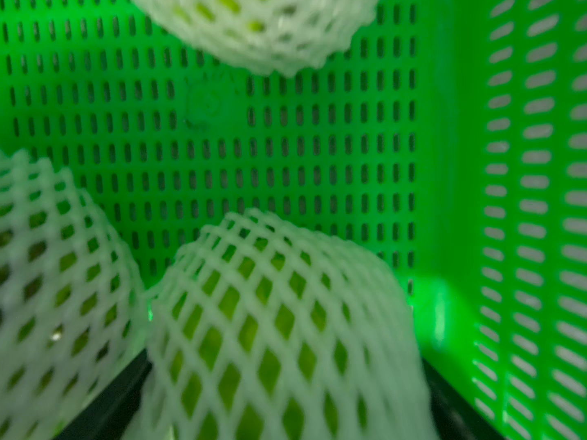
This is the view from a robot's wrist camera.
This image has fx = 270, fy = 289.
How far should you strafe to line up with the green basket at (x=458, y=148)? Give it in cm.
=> Something like 7.5 centimeters to the right.
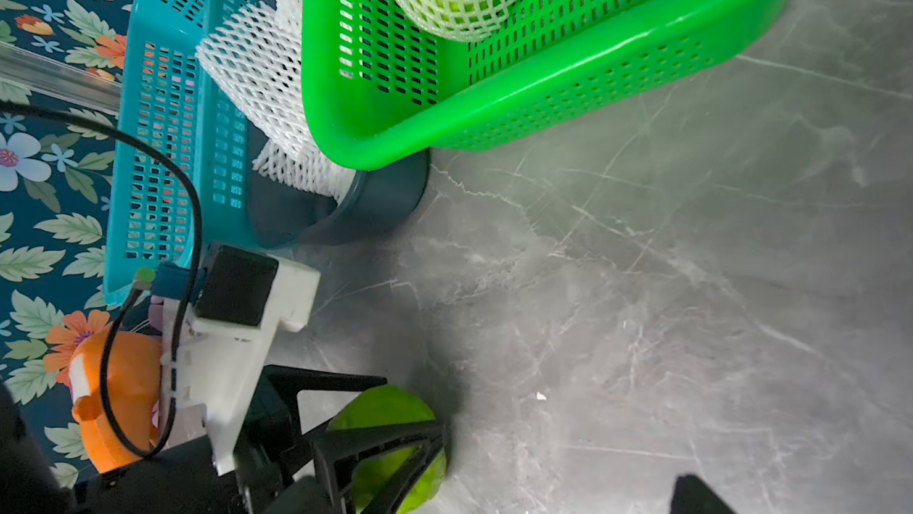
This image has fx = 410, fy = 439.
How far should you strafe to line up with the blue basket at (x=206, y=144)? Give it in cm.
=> Something like 21.7 centimeters to the left.
